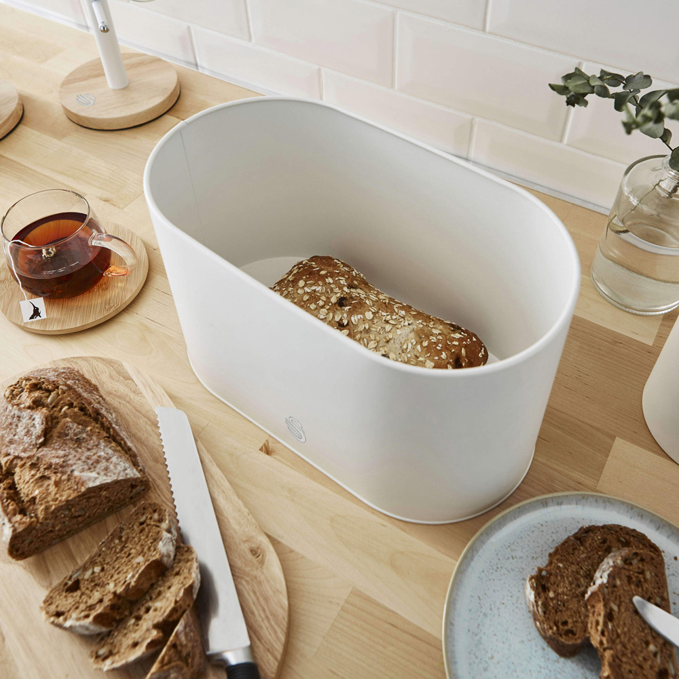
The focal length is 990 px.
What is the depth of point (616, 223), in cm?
84.4
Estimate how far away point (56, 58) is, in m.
1.228
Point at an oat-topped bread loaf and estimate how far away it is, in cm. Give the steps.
Pixel: (377, 317)
Edge pixels: (286, 274), (481, 364)
Size in pixels = √((481 − 286)² + (364 − 274)²) = 215 px
True size ≈ 18.1 cm
Depth = focal length × true size ÷ size in pixels = 990 × 18.1 ÷ 215 = 83.3 cm
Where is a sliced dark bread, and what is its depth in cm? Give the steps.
Pixel: (574, 582)
Edge pixels: (542, 636), (612, 523)
Size in pixels = √((612 − 542)² + (636 − 523)²) = 133 px
True size ≈ 9.5 cm
Depth = focal length × true size ÷ size in pixels = 990 × 9.5 ÷ 133 = 70.7 cm
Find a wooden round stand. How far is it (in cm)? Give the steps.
Pixel: (124, 101)
Edge pixels: (62, 102), (178, 83)
Size in pixels = √((178 − 62)² + (102 − 83)²) = 118 px
True size ≈ 13.5 cm
Depth = focal length × true size ÷ size in pixels = 990 × 13.5 ÷ 118 = 113.3 cm
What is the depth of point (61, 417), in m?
0.792
